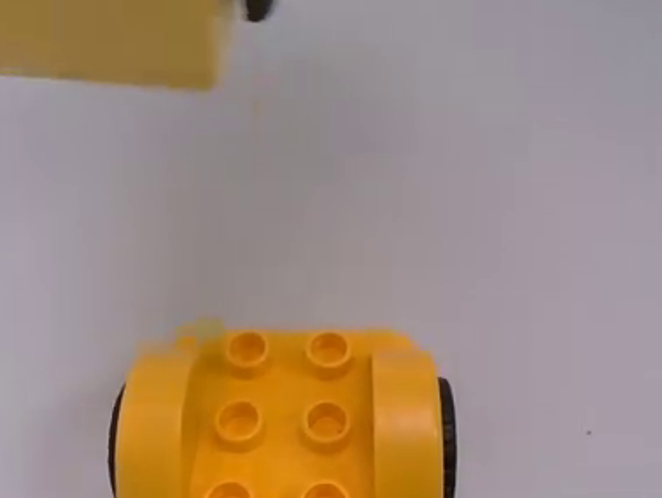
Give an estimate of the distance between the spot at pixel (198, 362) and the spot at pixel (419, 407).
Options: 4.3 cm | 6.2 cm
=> 4.3 cm
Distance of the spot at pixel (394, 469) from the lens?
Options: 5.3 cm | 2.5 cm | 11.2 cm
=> 11.2 cm
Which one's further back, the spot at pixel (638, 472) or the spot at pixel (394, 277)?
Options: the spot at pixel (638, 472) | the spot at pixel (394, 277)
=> the spot at pixel (394, 277)
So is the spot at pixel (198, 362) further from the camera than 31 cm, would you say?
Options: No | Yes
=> No
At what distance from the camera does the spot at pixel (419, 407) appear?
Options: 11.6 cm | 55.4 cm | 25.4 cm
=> 11.6 cm
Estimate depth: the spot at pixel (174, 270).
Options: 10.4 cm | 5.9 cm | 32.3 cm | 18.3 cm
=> 18.3 cm
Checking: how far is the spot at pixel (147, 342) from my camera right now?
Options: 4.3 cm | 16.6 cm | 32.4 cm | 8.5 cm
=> 16.6 cm
